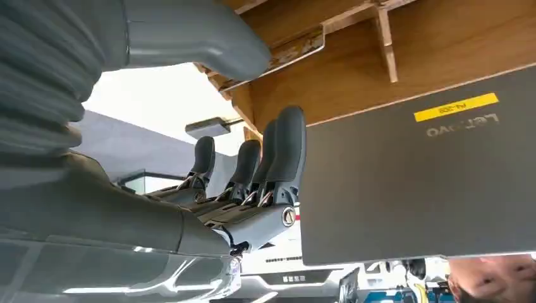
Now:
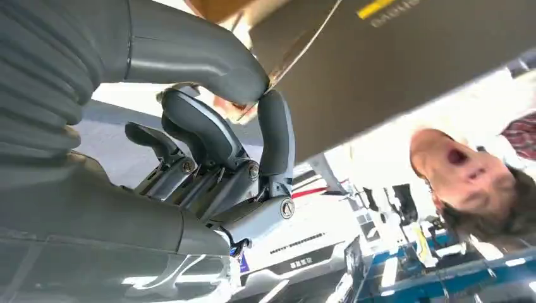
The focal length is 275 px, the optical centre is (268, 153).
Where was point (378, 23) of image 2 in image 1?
[436, 133]
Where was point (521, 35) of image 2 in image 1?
out of view
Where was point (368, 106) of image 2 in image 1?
[401, 229]
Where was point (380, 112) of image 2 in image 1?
[413, 242]
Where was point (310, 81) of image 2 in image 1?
[345, 172]
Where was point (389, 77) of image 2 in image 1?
[433, 203]
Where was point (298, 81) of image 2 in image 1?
[332, 167]
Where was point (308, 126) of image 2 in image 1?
[331, 224]
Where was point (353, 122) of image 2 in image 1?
[380, 241]
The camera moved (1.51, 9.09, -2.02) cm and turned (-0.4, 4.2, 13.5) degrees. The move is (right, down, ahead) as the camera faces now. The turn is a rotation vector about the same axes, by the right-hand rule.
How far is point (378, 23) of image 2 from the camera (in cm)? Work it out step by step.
In image 1: (436, 133)
Lens distortion: small
With the camera's turn undone = (436, 133) rotated by (0.4, -4.2, -13.5) degrees = (401, 97)
Shift in y = 97 − 23 = 74 px
Pixels from centre = 97 − 153 = -56 px
Depth = (focal length × move down − pixels from centre × move ahead) ÷ shift = (275 × 9.09 − (-56) × (-2.02)) ÷ 74 = (2499.75 − 113.12) ÷ 74 = 2386.63 ÷ 74 = 32.3 cm
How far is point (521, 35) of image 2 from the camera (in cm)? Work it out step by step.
In image 1: out of view, so can't triangulate
Depth by eye ≈ 23.5 cm
